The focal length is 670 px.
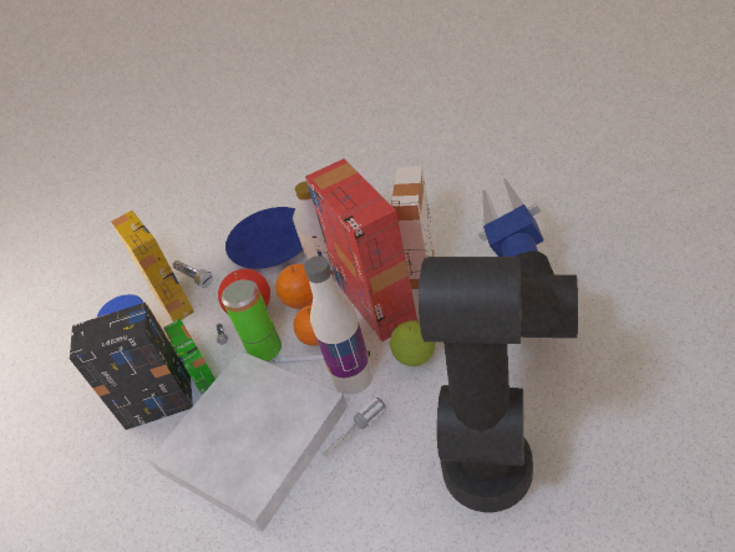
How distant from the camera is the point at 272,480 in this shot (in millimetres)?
849

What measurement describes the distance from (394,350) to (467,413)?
0.25 m

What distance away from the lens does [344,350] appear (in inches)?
34.92

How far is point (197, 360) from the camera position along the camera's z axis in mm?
963

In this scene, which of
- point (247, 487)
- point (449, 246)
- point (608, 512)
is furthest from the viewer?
point (449, 246)

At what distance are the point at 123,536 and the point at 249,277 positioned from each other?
0.40 meters

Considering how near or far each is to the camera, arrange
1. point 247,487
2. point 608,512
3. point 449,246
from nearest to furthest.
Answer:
point 608,512, point 247,487, point 449,246

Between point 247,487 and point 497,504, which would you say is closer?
point 497,504

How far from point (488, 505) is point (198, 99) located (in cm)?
123.4

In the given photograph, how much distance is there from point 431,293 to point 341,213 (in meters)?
0.29

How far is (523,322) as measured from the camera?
0.72 m

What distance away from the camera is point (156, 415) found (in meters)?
0.98

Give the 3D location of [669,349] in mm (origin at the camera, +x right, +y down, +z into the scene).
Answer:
(411, 100, 912)

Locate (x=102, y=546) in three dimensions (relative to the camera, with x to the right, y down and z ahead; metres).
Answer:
(-0.333, 0.340, 0.865)

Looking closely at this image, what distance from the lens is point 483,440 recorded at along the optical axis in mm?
724

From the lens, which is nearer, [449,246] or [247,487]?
[247,487]

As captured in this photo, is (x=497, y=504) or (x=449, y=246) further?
(x=449, y=246)

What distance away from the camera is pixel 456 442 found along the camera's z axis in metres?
0.73

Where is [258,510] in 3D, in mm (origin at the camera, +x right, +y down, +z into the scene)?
(-131, 282, 824)

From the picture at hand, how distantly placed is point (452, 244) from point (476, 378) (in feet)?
1.58

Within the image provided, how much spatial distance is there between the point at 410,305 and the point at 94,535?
516mm

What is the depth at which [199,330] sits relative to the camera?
109.6 cm

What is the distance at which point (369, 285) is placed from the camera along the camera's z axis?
92.6 centimetres
